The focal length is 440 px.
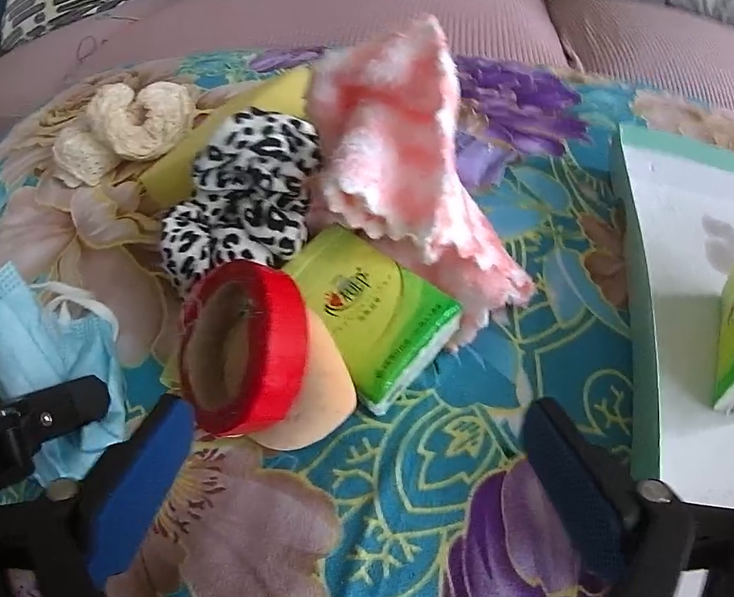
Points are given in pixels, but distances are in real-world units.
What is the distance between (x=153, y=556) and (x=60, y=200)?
246mm

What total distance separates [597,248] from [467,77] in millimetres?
186

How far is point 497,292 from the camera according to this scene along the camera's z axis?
155 millimetres

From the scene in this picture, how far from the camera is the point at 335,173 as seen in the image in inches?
5.23

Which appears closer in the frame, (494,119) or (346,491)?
(346,491)

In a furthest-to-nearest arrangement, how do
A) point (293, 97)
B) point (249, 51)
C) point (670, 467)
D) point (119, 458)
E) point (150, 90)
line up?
point (249, 51)
point (150, 90)
point (293, 97)
point (670, 467)
point (119, 458)

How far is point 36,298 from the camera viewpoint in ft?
0.458

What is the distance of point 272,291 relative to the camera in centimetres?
12.4

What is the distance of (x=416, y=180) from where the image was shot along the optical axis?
134 millimetres

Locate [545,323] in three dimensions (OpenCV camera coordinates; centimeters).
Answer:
(7.3, 1.1, 16.8)

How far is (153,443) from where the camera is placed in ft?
0.279

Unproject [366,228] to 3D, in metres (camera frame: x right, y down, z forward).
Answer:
(0.000, -0.025, 0.155)

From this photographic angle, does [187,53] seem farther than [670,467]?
Yes

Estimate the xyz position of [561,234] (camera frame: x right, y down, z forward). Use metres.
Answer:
(0.094, -0.030, 0.195)

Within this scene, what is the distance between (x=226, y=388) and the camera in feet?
0.442

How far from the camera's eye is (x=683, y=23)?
1.372ft

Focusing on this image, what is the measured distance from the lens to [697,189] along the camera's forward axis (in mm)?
200

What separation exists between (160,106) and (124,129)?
30 mm

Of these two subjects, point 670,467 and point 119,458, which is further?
point 670,467

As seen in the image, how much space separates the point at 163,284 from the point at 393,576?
16.4 cm

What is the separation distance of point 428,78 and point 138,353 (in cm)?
16.4

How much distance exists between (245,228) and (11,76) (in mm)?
961

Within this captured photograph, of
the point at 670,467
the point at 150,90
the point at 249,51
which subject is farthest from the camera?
the point at 249,51
